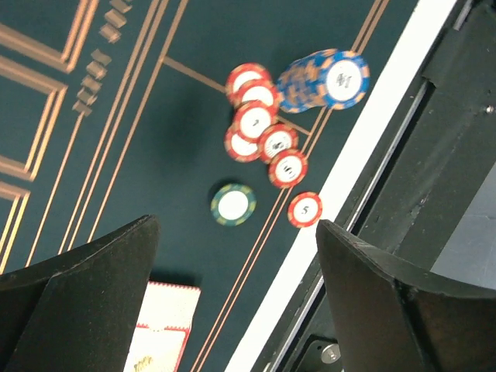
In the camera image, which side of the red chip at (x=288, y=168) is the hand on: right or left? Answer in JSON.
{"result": "left"}

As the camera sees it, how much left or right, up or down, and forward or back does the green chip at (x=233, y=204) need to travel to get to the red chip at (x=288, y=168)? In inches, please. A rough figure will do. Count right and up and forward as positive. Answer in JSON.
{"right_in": 2, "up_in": 1, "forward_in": 0}

